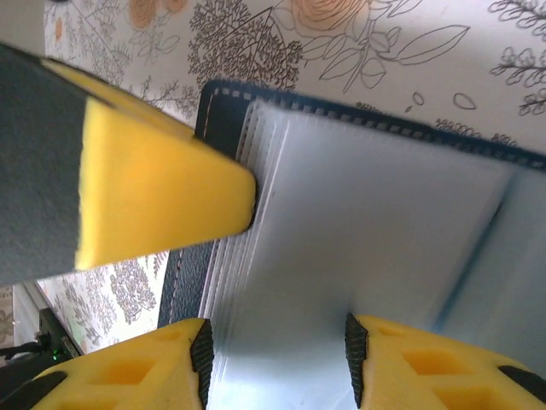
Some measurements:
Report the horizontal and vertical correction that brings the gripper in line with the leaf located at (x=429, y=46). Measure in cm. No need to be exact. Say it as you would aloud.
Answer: Right: five centimetres, then up: seven centimetres.
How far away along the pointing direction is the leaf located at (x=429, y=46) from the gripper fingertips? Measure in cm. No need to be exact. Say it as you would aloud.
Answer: Four centimetres.
